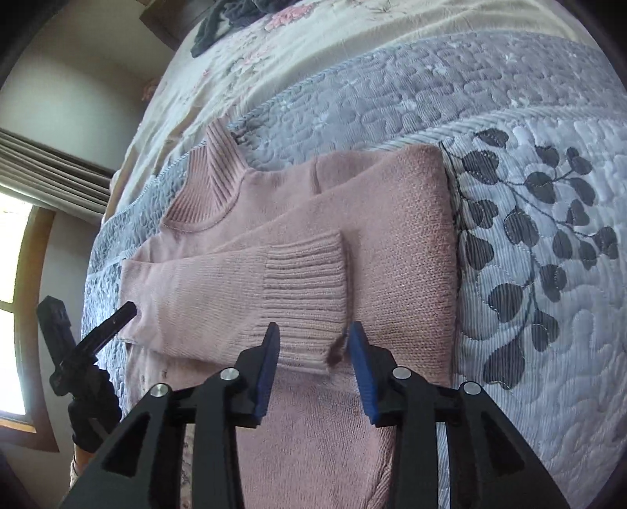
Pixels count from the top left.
### Give the depth of the ribbed cuff at (306, 297) relative to the camera. No need to be exact.
The ribbed cuff at (306, 297) sits about 0.16 m away.

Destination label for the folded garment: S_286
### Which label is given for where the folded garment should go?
The folded garment should go to S_286.

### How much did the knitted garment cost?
Can't tell from the photo

### Pixel (436, 168) or pixel (493, 365), which one's closer?
Pixel (493, 365) is nearer.

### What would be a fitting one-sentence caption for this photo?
A robotic gripper reaches over a partly folded pink sweater lying on a quilted bed.

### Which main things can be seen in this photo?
Pink sweater, patterned quilt, black grippers, window, curtain

